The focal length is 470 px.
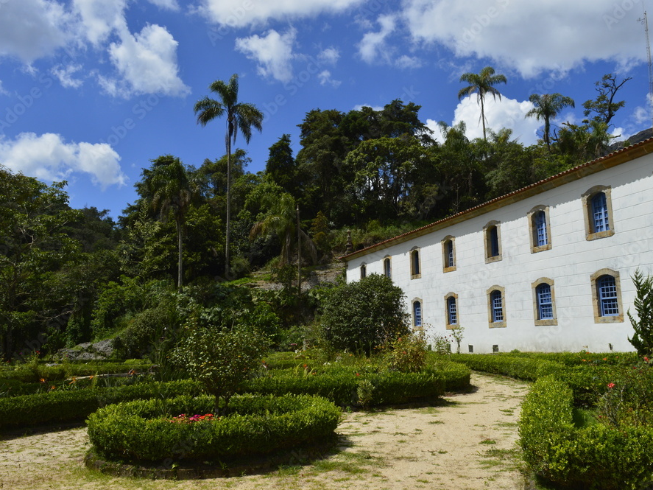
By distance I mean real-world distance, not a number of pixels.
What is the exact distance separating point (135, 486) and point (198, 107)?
98.8ft

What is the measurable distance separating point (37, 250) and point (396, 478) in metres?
24.4

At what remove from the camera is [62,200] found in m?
26.4

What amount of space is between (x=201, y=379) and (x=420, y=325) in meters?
19.0

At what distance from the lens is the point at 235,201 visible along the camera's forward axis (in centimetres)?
4598

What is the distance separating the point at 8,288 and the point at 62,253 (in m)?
3.05

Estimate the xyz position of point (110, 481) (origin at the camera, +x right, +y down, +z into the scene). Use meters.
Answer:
(-2.85, 3.12, 6.20)

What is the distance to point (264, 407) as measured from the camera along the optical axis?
8.42 meters

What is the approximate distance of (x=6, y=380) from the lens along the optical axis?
479 inches

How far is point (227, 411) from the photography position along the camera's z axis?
27.1ft

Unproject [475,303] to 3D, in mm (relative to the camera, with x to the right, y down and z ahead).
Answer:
(6651, 2586, 20923)

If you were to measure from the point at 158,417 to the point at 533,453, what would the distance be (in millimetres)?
5811

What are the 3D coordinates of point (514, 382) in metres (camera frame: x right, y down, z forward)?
(5.82, 4.23, 14.52)

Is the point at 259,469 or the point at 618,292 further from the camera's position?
the point at 618,292

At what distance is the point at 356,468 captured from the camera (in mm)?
6427

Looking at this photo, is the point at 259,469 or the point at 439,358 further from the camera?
the point at 439,358

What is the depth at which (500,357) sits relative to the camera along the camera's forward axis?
16.3 metres

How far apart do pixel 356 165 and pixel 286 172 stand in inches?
266

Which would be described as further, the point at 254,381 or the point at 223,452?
the point at 254,381

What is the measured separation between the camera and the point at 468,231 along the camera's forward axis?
21673 mm

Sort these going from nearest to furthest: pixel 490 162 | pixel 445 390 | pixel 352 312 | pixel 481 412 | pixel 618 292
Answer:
1. pixel 481 412
2. pixel 445 390
3. pixel 618 292
4. pixel 352 312
5. pixel 490 162

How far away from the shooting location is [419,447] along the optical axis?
748cm

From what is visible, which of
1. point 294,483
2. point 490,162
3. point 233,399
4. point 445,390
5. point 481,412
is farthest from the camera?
point 490,162
